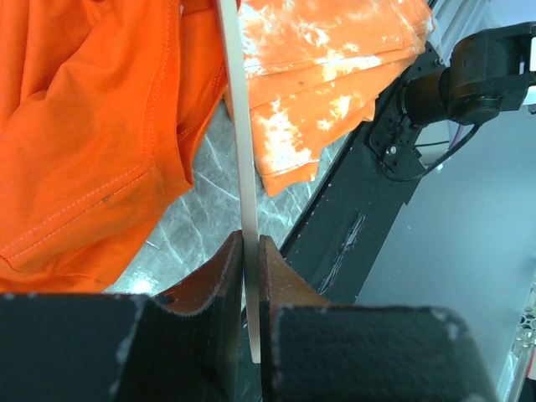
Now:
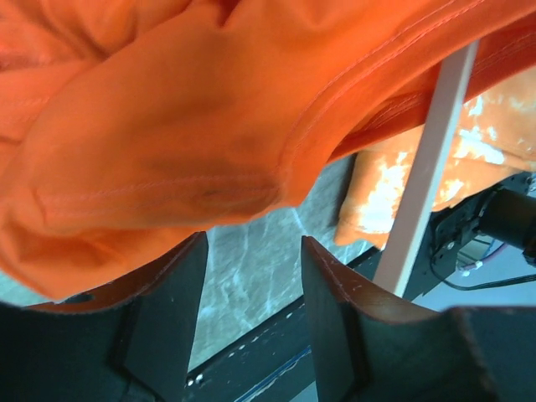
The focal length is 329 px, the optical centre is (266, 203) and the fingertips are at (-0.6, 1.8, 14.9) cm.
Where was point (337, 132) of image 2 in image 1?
[169, 120]
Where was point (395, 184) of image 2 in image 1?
[284, 127]
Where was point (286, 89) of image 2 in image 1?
[121, 114]
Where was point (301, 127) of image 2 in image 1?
[146, 130]
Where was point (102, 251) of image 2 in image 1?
[72, 276]
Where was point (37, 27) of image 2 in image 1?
out of view
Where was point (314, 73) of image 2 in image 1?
[134, 94]
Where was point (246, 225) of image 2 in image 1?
[188, 217]
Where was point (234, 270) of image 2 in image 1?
[201, 256]
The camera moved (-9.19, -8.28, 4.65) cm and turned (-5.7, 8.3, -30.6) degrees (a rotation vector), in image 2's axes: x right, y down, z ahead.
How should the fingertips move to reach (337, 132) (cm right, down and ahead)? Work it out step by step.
Same point in image 1: (169, 120)
Lens distortion: small
Corrected for the turn = (169, 120) rotated by (5.7, -8.3, 30.6) degrees = (183, 26)
Parallax in x = 183 − 337 = -154 px
Pixels from centre = 183 − 266 = -83 px
Depth = (focal length × move right − pixels from centre × move ahead) ÷ parallax = (329 × (-9.19) − (-83) × 4.65) ÷ (-154) = (-3023.51 − (-385.95)) ÷ (-154) = -2637.56 ÷ (-154) = 17.1 cm
Right of the camera = (x − centre x) × depth ÷ focal length = (337 − 266) × 17.1 ÷ 329 = 3.7 cm
Down from the camera = (y − centre y) × depth ÷ focal length = (132 − 203) × 17.1 ÷ 329 = -3.7 cm
Offset = (right, down, depth) − fingertips = (3.7, -3.7, 17.1) − (-0.6, 1.8, 14.9) = (4.3, -5.5, 2.2) cm
Between the fingers? no
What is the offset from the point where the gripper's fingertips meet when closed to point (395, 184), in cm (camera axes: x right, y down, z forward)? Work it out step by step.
Same point in image 1: (284, 127)
Lens distortion: small
Corrected for the turn = (284, 127) rotated by (5.7, -8.3, 30.6) degrees = (284, 102)
Parallax in x = 284 − 395 = -111 px
Pixels from centre = 284 − 266 = 18 px
Depth = (focal length × move right − pixels from centre × move ahead) ÷ parallax = (329 × (-9.19) − 18 × 4.65) ÷ (-111) = (-3023.51 − 83.7) ÷ (-111) = -3107.21 ÷ (-111) = 28.0 cm
Right of the camera = (x − centre x) × depth ÷ focal length = (395 − 266) × 28.0 ÷ 329 = 11.0 cm
Down from the camera = (y − centre y) × depth ÷ focal length = (184 − 203) × 28.0 ÷ 329 = -1.6 cm
Offset = (right, down, depth) − fingertips = (11.0, -1.6, 28.0) − (-0.6, 1.8, 14.9) = (11.6, -3.4, 13.1) cm
Between the fingers? no
